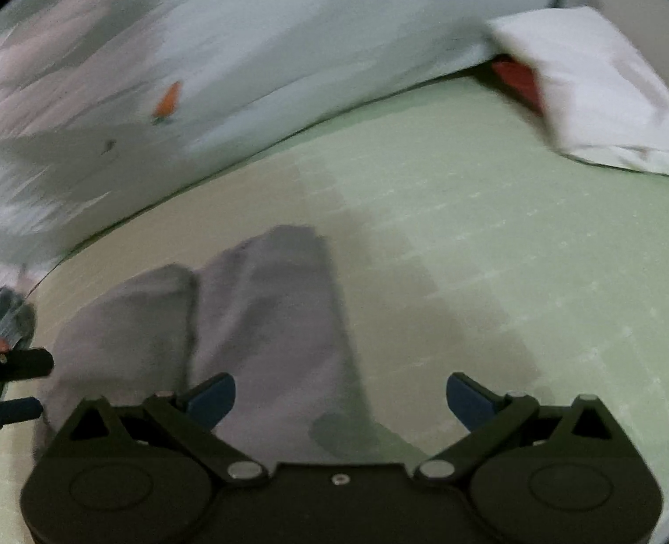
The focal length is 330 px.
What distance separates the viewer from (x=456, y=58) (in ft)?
1.470

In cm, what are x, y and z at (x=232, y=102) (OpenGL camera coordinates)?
(-13.7, 22.9, -38.4)

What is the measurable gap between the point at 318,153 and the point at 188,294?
25.9cm

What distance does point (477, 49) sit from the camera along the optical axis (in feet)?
1.419

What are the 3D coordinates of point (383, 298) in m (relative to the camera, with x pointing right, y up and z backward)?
(0.037, -0.020, -0.245)

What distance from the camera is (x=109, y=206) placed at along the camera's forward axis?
0.473m

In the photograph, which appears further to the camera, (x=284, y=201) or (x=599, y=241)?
(x=284, y=201)

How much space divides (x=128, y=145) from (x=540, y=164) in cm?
53.7

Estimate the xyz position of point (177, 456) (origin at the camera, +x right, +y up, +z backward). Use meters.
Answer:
(-0.032, -0.037, -0.053)

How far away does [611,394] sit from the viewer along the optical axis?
14.2 centimetres

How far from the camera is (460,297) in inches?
8.87

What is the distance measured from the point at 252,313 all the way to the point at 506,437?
0.713 feet

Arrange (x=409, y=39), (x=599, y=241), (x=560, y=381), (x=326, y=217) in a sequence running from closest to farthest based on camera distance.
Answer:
(x=560, y=381) → (x=599, y=241) → (x=326, y=217) → (x=409, y=39)

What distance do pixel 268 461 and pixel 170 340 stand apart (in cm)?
14.1

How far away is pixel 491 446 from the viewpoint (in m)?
0.058

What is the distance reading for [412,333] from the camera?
21.9cm

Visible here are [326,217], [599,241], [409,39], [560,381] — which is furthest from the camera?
[409,39]

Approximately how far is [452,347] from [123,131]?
0.482m

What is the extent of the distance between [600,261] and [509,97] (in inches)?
14.26

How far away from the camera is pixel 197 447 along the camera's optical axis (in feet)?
0.194

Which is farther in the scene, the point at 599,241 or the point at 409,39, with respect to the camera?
the point at 409,39

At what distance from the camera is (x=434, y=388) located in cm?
18.8

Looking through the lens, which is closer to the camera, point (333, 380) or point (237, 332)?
point (333, 380)
